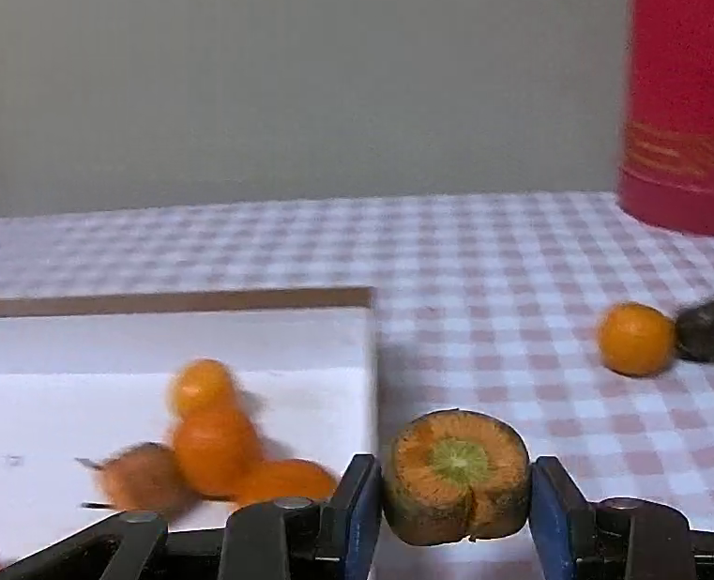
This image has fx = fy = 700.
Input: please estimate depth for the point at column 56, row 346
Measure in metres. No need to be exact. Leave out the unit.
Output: 0.35
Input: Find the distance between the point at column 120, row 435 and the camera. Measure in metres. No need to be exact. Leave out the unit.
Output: 0.31
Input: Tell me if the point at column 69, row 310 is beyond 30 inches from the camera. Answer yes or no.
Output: no
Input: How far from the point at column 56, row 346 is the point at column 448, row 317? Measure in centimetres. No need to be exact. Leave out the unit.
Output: 22
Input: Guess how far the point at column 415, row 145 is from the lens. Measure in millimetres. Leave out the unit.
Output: 632
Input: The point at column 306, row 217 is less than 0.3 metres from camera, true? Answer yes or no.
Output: no
